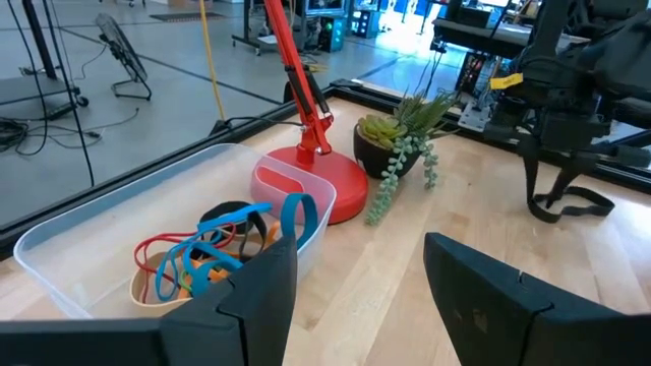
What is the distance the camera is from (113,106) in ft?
8.100

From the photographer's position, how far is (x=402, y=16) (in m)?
4.709

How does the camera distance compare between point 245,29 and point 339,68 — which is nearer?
point 339,68

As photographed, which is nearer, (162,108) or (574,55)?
(574,55)

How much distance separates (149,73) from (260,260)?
370.1 centimetres

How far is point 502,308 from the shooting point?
0.065 m

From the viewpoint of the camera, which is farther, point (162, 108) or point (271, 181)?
point (162, 108)

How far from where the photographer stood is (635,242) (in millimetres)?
441

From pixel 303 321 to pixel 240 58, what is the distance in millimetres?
4305

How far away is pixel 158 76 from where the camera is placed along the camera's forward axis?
3.125 meters

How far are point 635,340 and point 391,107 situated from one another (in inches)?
27.88

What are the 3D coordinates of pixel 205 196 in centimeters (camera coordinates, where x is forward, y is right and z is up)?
(38.9, -14.4, -1.2)

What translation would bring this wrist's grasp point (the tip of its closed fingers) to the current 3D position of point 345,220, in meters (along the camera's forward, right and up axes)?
(0.283, 0.010, -0.021)

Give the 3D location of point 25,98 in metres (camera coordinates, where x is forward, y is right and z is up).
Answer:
(2.116, -1.962, 0.576)

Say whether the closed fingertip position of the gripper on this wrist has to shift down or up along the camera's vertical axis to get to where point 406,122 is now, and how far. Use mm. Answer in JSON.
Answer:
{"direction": "up", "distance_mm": 109}

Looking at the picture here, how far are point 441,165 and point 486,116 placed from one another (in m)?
0.262

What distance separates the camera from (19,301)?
0.253m

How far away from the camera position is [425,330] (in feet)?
0.930

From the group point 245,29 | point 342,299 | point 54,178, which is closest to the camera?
point 342,299

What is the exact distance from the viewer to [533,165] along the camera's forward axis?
1.440 ft

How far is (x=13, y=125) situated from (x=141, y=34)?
286.9cm

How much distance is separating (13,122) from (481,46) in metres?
2.637

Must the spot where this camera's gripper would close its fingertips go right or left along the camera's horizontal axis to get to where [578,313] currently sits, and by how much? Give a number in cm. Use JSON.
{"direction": "right", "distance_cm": 3.3}

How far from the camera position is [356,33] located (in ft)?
16.663

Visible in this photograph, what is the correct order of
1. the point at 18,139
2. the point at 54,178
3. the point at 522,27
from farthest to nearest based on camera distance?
the point at 18,139 > the point at 54,178 > the point at 522,27

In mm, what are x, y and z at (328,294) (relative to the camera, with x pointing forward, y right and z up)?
(301, 0, -98)

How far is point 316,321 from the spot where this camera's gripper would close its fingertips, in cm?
19.3
